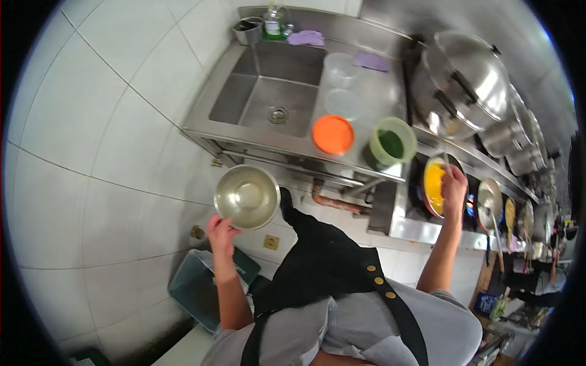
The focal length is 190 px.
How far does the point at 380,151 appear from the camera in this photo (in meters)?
0.503

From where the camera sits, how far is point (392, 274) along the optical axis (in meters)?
1.219

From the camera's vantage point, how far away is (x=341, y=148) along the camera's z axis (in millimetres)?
654

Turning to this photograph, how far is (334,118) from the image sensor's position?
0.646 meters

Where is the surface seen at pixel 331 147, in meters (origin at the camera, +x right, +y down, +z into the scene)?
(0.130, -0.107, 0.654)

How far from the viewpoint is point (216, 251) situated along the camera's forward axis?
398 millimetres

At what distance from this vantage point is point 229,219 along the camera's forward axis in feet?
1.512

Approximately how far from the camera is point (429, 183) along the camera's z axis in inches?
23.98

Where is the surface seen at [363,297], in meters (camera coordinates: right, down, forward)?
(0.099, 0.172, 0.219)

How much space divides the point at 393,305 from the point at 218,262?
0.373 m

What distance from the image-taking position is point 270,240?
134.2cm

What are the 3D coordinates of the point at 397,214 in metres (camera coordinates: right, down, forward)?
(0.412, 0.145, 0.668)

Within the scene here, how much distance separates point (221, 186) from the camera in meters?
0.466

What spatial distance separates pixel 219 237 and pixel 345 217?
1125 millimetres

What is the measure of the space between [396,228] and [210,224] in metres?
0.663
